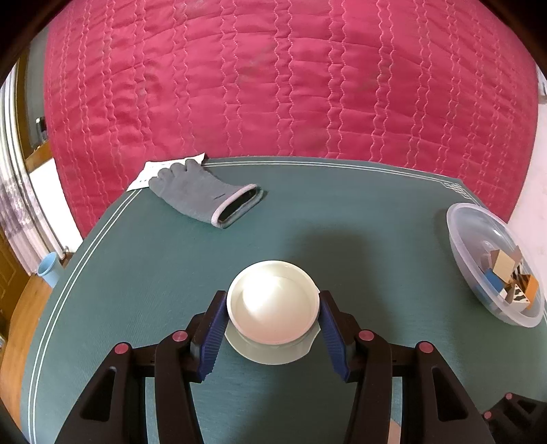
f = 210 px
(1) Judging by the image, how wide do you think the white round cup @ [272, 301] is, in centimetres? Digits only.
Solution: 4.7
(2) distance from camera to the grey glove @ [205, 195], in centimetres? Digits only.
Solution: 26.1
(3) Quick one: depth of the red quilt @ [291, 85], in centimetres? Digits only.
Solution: 31.0
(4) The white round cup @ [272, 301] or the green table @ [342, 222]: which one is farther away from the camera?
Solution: green table
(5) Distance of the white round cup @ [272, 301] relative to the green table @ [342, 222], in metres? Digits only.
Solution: 0.166
